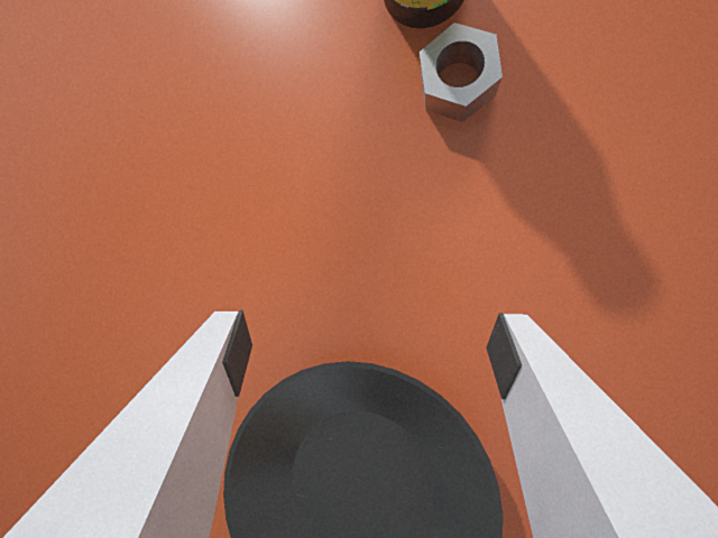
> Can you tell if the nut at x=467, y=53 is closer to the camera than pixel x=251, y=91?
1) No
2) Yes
2) Yes
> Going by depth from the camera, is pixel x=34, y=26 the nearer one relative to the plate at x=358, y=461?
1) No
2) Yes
1) No
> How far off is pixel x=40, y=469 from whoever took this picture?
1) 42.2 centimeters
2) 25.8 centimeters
2) 25.8 centimeters
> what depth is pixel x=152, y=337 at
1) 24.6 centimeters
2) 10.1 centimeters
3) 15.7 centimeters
1) 24.6 centimeters
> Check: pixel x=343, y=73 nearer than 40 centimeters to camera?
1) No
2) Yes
2) Yes
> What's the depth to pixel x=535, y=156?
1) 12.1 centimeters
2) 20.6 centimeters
2) 20.6 centimeters
